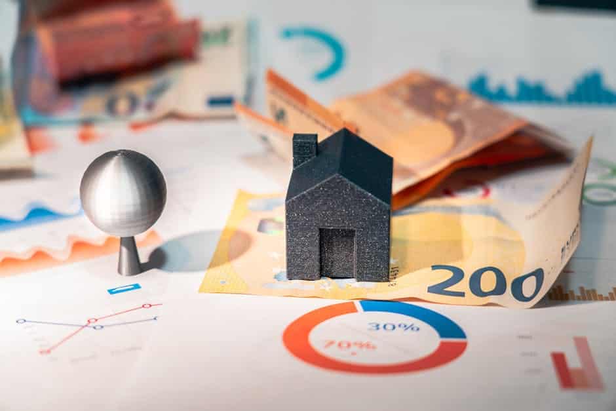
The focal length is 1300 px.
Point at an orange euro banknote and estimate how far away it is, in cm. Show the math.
Pixel: (404, 128)
Edge pixels: (236, 109), (553, 151)
Span in the image = sqrt((553 - 236)^2 + (151 - 109)^2) = 320 px
True span ≈ 13.7 cm
Distance = focal length * true span / span in the image = 1300 * 13.7 / 320 = 55.7 cm
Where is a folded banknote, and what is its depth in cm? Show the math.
Pixel: (425, 247)
Edge pixels: (208, 268), (577, 231)
Span in the image = sqrt((577 - 208)^2 + (268 - 231)^2) = 371 px
True span ≈ 13.7 cm
Distance = focal length * true span / span in the image = 1300 * 13.7 / 371 = 48.0 cm
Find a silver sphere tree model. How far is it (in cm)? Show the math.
Pixel: (124, 200)
Edge pixels: (118, 150), (132, 274)
Span in the image = sqrt((132 - 118)^2 + (274 - 150)^2) = 125 px
True span ≈ 4.3 cm
Distance = focal length * true span / span in the image = 1300 * 4.3 / 125 = 44.7 cm
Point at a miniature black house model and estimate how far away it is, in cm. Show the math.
Pixel: (338, 210)
Edge pixels: (338, 131), (338, 276)
Span in the image = 276 - 131 = 145 px
True span ≈ 5.1 cm
Distance = focal length * true span / span in the image = 1300 * 5.1 / 145 = 45.7 cm
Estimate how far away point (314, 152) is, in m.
0.46
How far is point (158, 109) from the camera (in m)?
0.61
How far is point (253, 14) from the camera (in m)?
0.68
